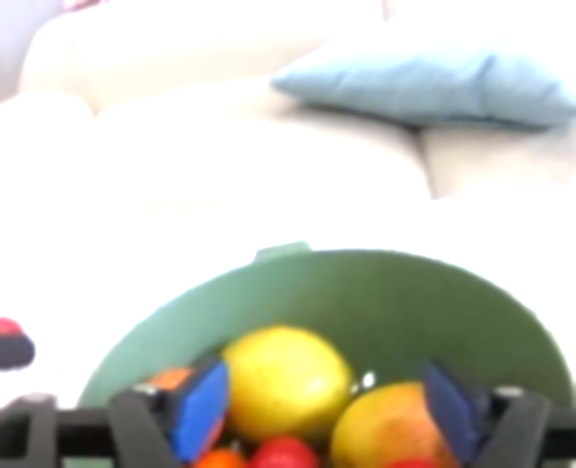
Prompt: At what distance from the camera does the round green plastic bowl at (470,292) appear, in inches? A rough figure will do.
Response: 9

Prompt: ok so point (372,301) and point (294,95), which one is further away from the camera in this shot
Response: point (294,95)

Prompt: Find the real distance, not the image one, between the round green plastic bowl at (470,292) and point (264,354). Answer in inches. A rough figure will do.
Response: 4

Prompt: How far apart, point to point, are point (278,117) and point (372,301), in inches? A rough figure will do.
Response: 20

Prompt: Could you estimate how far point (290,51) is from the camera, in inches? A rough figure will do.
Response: 43

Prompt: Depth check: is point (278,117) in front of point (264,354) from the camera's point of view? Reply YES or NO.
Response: NO.

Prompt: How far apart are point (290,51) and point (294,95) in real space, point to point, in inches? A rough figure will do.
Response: 17

